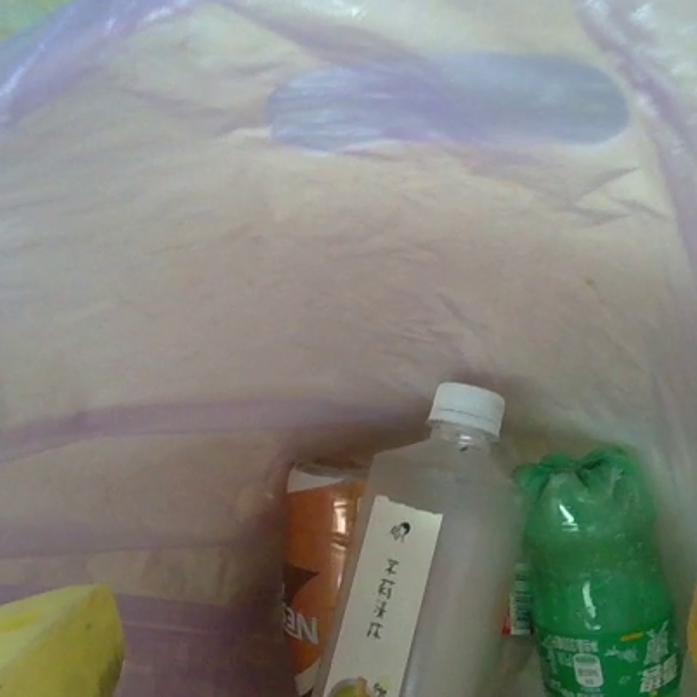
To line up with the orange-brown bottle located at x=314, y=536, the gripper must shift left.
Measured at the fingertips, my distance to the green bottle located at x=595, y=605 is 214 mm.
For the fingertips to be even with the orange-brown bottle located at x=314, y=536, the arm must advance 169 mm.
